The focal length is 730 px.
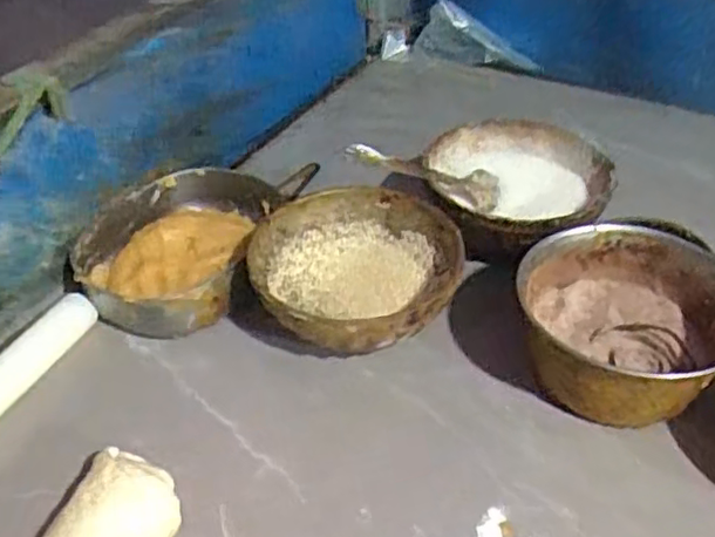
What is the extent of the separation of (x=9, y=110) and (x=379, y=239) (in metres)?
0.279

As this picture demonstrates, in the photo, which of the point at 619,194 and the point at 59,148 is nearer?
the point at 59,148

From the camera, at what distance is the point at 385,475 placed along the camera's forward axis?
0.459 metres

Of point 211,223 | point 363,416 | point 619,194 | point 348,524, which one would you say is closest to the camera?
point 348,524

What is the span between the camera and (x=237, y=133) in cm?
72.6

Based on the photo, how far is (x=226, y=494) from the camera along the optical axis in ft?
1.493

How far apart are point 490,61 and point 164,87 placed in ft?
1.356

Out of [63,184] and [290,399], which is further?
[63,184]

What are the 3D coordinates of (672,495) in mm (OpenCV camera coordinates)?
(194, 140, 449)

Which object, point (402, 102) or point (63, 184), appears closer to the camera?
point (63, 184)

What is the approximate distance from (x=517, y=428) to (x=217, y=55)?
0.425 metres

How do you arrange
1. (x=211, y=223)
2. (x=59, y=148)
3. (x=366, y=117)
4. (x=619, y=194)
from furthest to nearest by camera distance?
(x=366, y=117) > (x=619, y=194) > (x=211, y=223) > (x=59, y=148)

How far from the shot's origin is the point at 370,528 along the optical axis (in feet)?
1.422

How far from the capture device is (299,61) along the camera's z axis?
0.774m

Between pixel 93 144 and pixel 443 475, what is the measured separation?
1.225 feet

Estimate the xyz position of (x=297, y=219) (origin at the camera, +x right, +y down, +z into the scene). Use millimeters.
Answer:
(-48, -39, 583)

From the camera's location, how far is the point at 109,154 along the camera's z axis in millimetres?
600

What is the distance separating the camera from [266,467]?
47.2cm

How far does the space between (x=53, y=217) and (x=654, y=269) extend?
0.450 m

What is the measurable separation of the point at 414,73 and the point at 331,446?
54.8cm

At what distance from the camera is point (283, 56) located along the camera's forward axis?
745 millimetres

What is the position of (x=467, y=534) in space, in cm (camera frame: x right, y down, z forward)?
(6.4, 15.5, 42.5)

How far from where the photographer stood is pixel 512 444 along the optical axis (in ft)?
1.542
